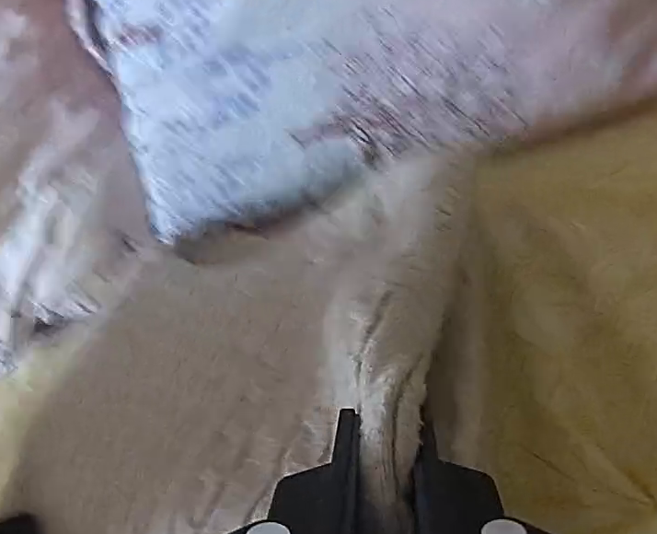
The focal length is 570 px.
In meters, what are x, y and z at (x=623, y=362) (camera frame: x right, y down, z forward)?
(0.104, 0.034, 0.179)

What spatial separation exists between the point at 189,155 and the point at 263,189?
59 millimetres

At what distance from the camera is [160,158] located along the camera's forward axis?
14.91 inches

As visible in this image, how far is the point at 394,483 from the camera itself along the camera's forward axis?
97 mm

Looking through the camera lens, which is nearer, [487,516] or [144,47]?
[487,516]

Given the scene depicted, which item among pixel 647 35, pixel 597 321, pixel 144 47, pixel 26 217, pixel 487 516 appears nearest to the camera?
pixel 487 516

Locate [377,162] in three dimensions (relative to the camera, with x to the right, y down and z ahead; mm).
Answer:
(29, -62, 329)

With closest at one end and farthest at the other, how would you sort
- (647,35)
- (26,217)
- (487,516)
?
(487,516) < (647,35) < (26,217)

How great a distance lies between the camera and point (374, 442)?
0.341 feet

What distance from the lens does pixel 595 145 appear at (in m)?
0.279

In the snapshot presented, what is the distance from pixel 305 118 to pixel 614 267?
0.194 m

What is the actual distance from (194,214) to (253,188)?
5.0 cm

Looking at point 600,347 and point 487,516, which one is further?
point 600,347

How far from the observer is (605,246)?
0.224 meters

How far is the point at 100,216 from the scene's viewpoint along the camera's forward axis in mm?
425

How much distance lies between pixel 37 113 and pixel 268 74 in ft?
0.728

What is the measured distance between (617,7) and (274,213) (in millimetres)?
243

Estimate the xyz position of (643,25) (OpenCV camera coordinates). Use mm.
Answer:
(175, -140, 264)

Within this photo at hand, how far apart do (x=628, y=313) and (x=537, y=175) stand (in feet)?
0.376

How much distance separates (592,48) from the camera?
0.878ft

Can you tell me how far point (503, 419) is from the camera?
190mm

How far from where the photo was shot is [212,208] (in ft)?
1.211

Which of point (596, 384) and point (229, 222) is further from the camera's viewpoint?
point (229, 222)
